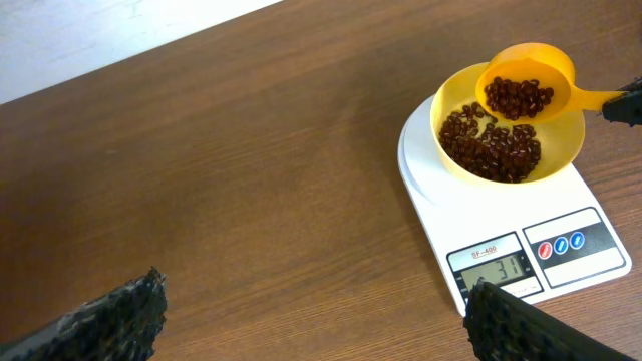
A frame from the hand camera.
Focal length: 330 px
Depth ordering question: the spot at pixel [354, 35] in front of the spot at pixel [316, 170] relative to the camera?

no

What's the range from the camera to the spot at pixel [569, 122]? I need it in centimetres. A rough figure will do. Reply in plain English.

In camera coordinates, the spot at pixel [569, 122] has a depth of 27 centimeters.

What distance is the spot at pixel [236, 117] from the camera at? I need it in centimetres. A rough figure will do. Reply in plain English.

The z-distance from the camera to the spot at pixel [236, 117] is 43 centimeters.

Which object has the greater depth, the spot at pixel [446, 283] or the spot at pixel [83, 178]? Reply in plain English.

From the camera's viewpoint, the farther of the spot at pixel [446, 283] and the spot at pixel [83, 178] is the spot at pixel [83, 178].

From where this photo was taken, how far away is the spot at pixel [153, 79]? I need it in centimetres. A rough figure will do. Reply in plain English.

The distance from the camera to the spot at pixel [153, 79] is 48 centimeters.

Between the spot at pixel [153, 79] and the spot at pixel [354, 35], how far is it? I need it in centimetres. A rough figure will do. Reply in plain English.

From the spot at pixel [354, 35] to the spot at pixel [153, 79] it is 30 centimeters.

